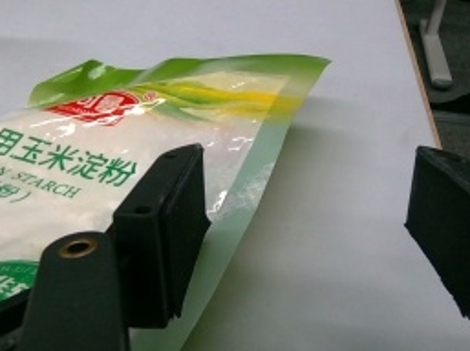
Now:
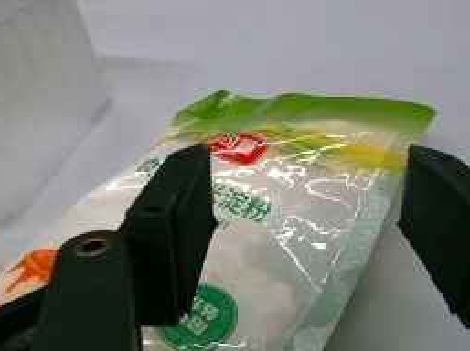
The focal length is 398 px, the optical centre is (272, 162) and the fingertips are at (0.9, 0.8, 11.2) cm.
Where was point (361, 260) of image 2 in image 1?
[242, 220]
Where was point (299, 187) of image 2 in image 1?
[172, 142]
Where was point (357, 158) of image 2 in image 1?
[242, 104]
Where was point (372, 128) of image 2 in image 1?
[260, 76]
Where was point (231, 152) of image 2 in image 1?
[89, 111]
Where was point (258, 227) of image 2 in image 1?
[118, 191]
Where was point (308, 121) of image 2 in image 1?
[188, 76]
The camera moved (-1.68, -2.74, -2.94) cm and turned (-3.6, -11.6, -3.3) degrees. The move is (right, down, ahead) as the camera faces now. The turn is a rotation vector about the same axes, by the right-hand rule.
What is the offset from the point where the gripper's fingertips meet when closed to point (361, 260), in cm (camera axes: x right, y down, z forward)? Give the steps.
In image 1: (242, 220)
Lens distortion: small
With the camera's turn undone = (242, 220) rotated by (3.6, 11.6, 3.3) degrees = (320, 195)
Parallax in y = 195 - 260 = -65 px
Pixels from centre = 195 - 162 = 33 px
Depth = (focal length * move down - pixels from centre * move ahead) / parallax = (398 * (-2.74) - 33 * (-2.94)) / (-65) = (-1090.52 - (-97.02)) / (-65) = -993.5 / (-65) = 15.3 cm
Right of the camera = (x - centre x) * depth / focal length = (361 - 272) * 15.3 / 398 = 3.4 cm
Down from the camera = (y - centre y) * depth / focal length = (260 - 162) * 15.3 / 398 = 3.8 cm
From the fingertips = (right, down, depth) - fingertips = (3.4, 3.8, 15.3) - (0.9, 0.8, 11.2) = (2.5, 3.0, 4.1) cm
Between the fingers? no
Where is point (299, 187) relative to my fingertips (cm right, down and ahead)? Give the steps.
In image 1: (172, 142)
Lens distortion: small
With the camera's turn undone = (172, 142) rotated by (3.6, 11.6, 3.3) degrees = (256, 114)
Parallax in y = 114 - 187 = -73 px
Pixels from centre = 114 - 162 = -48 px
Depth = (focal length * move down - pixels from centre * move ahead) / parallax = (398 * (-2.74) - (-48) * (-2.94)) / (-73) = (-1090.52 - 141.12) / (-73) = -1231.64 / (-73) = 16.9 cm
Right of the camera = (x - centre x) * depth / focal length = (299 - 272) * 16.9 / 398 = 1.1 cm
Down from the camera = (y - centre y) * depth / focal length = (187 - 162) * 16.9 / 398 = 1.1 cm
From the fingertips = (right, down, depth) - fingertips = (1.1, 1.1, 16.9) - (0.9, 0.8, 11.2) = (0.2, 0.3, 5.7) cm
Between the fingers? no
